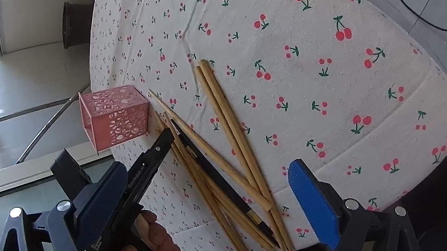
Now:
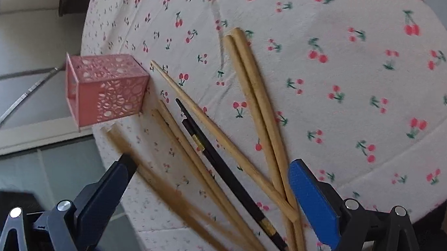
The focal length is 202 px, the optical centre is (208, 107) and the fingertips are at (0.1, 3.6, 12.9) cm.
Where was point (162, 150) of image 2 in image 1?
[168, 162]
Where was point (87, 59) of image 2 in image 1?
[96, 94]
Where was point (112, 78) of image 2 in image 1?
[119, 109]
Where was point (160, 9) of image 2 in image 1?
[147, 46]
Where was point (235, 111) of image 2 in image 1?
[212, 126]
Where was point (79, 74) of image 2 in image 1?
[91, 109]
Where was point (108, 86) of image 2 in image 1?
[116, 116]
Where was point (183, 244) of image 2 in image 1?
[198, 241]
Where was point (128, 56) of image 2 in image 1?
[130, 87]
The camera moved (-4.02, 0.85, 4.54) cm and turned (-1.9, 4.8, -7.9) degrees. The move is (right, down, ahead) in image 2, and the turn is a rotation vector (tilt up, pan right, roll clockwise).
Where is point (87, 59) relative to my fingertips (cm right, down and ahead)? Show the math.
In image 1: (96, 94)
Lens distortion: too large to triangulate
Estimated depth: about 23.1 cm
Right of the camera: about -16.2 cm
Down from the camera: about -6.6 cm
From the fingertips = (right, down, depth) - fingertips = (-16.2, -6.6, 23.1) - (0.1, 3.6, 12.9) = (-16.3, -10.2, 10.2) cm
Would closing now pinch that exact spot? no
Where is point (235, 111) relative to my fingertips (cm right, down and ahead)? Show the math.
In image 1: (212, 126)
Lens distortion: small
With the camera's turn undone = (212, 126) rotated by (1.9, -4.8, 7.9) degrees = (193, 119)
Shift in x = 193 - 235 = -42 px
Pixels from centre = 193 - 208 = -15 px
Depth = (focal length * move right - pixels from centre * move ahead) / shift = (202 * (-4.02) - (-15) * 4.54) / (-42) = (-812.04 - (-68.1)) / (-42) = -743.94 / (-42) = 17.7 cm
Right of the camera = (x - centre x) * depth / focal length = (235 - 208) * 17.7 / 202 = 2.4 cm
Down from the camera = (y - centre y) * depth / focal length = (111 - 107) * 17.7 / 202 = 0.4 cm
From the fingertips = (right, down, depth) - fingertips = (2.4, 0.4, 17.7) - (0.1, 3.6, 12.9) = (2.3, -3.2, 4.8) cm
Would closing now pinch that exact spot? no
